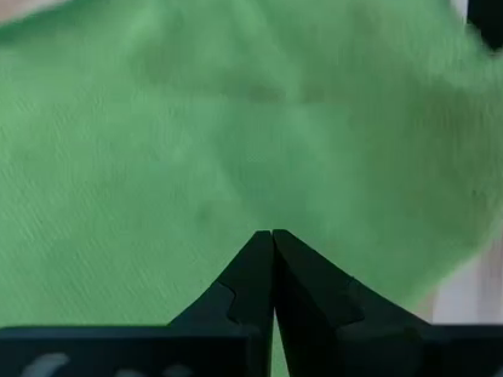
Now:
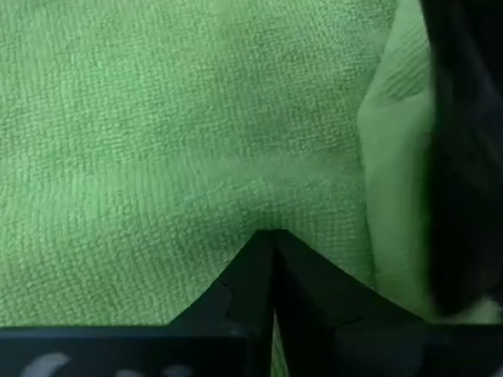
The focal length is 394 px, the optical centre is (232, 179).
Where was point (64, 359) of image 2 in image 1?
on the gripper
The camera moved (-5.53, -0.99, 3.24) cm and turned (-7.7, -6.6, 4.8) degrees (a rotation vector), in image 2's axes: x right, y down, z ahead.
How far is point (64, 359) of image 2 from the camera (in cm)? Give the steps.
Same point in image 1: it moves with the camera, so can't triangulate
Depth ≈ 3.5 cm
